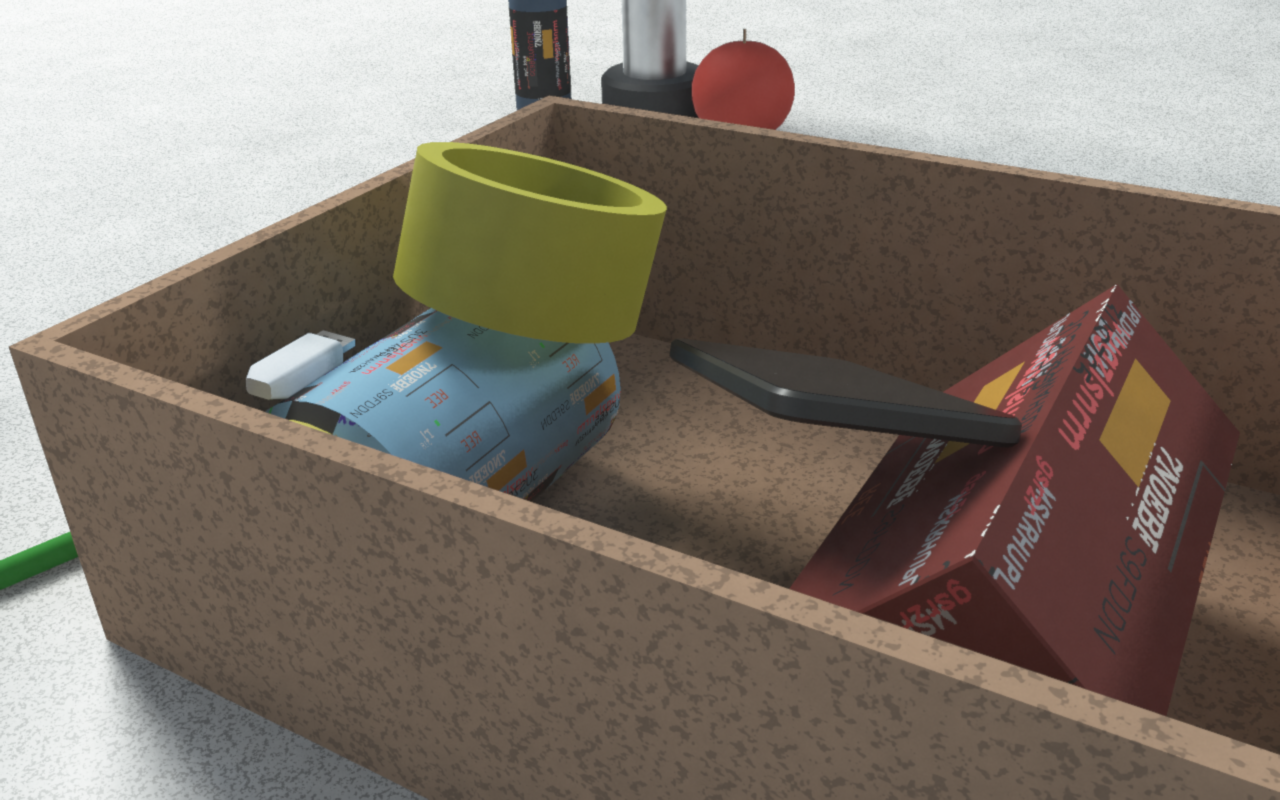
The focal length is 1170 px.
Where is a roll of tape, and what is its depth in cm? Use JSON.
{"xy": [526, 243], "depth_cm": 39.6}
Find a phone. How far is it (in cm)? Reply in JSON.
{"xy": [843, 394], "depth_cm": 31.6}
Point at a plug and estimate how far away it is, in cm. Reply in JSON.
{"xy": [297, 365], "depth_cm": 40.4}
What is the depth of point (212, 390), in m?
0.43
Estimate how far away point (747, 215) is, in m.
0.55
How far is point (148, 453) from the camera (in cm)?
35.0
